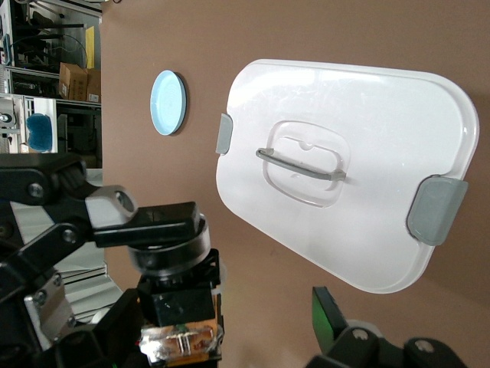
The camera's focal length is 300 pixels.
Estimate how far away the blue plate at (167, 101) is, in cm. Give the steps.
Physical span ~ 18.3 cm
Edges: (168, 70), (168, 134)
Apparent span = 134 - 70 = 64 px
Depth = focal length * physical span / apparent span = 300 * 18.3 / 64 = 85.8 cm
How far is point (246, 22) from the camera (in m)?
0.637
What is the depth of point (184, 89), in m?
0.821
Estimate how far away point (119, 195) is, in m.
0.215
